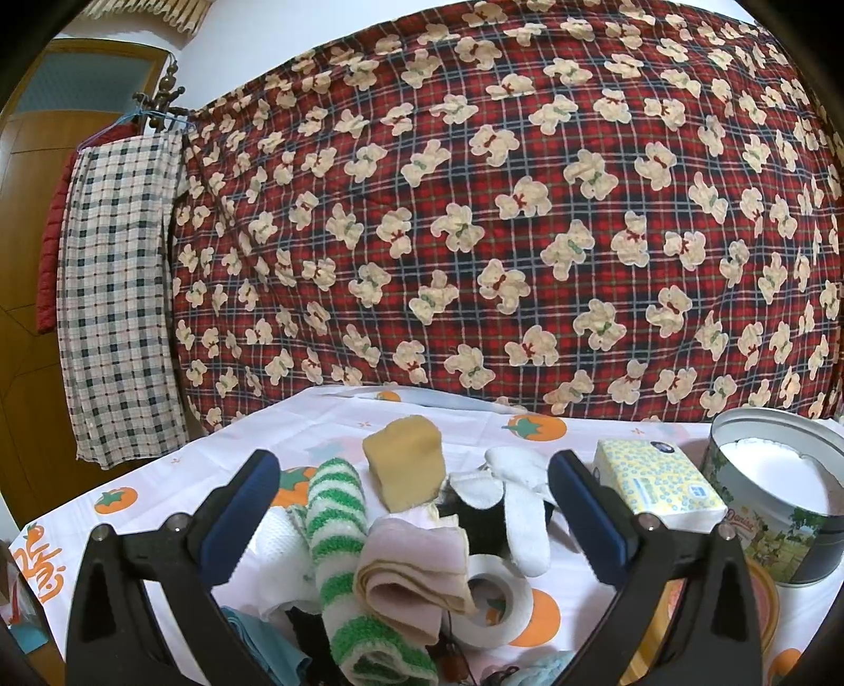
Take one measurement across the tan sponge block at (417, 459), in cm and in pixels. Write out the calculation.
True size: about 5.8 cm
Endpoints: (372, 474), (442, 452)
Size in the image = sqrt((442 - 372)^2 + (474 - 452)^2) = 73 px
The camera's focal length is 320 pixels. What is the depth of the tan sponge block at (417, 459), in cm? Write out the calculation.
Depth = focal length * true size / size in the image = 320 * 5.8 / 73 = 25.4 cm
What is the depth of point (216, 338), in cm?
72.2
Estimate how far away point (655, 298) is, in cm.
34.4
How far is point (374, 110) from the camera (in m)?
0.440
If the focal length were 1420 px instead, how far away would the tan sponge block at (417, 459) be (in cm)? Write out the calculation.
Depth = focal length * true size / size in the image = 1420 * 5.8 / 73 = 112.8 cm
